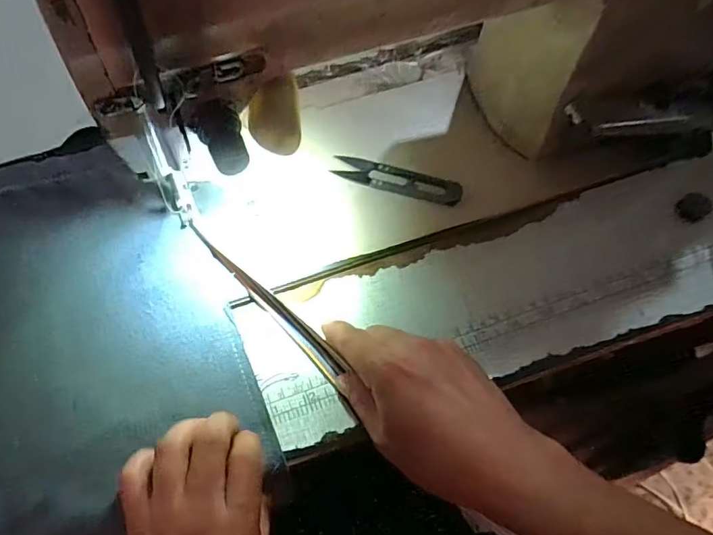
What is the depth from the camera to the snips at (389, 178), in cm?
40.3
